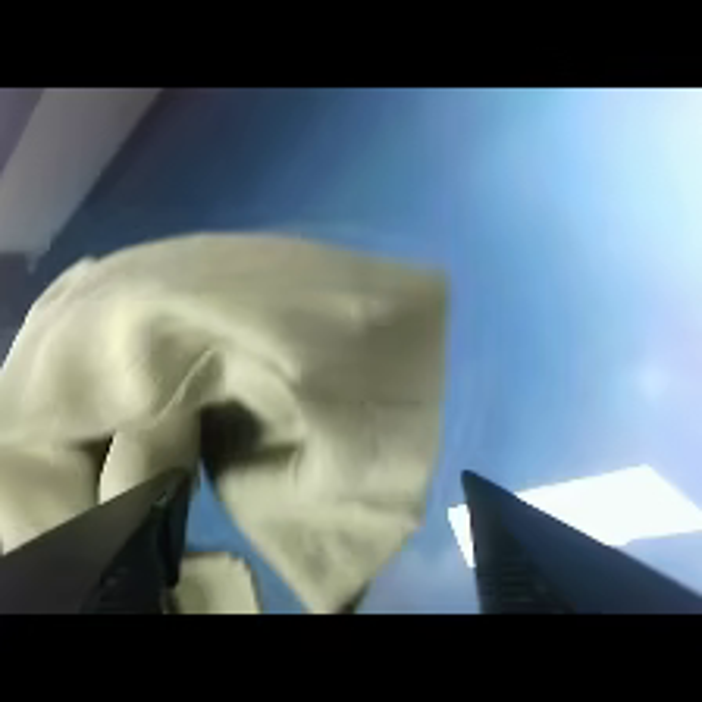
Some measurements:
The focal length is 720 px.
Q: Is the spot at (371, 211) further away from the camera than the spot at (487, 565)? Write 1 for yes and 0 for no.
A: 1
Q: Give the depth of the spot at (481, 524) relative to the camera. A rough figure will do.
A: 0.15 m from the camera.
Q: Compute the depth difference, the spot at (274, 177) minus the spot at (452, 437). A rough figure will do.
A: 0.03 m, approximately.
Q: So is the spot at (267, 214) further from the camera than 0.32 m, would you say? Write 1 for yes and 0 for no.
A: 0
